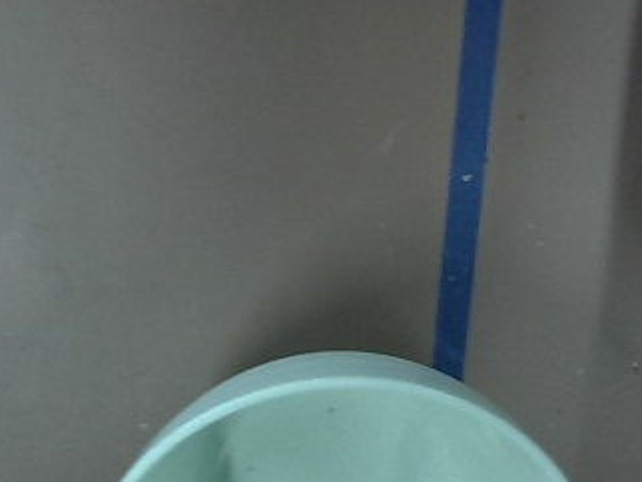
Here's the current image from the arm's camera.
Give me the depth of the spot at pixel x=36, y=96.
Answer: 9.8 inches
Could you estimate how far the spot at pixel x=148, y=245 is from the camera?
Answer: 10.4 inches
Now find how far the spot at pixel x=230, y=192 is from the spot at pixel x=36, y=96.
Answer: 2.3 inches
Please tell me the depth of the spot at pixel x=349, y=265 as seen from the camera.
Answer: 10.6 inches
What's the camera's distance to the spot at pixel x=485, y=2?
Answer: 9.7 inches
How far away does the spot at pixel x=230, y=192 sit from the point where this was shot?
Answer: 10.2 inches
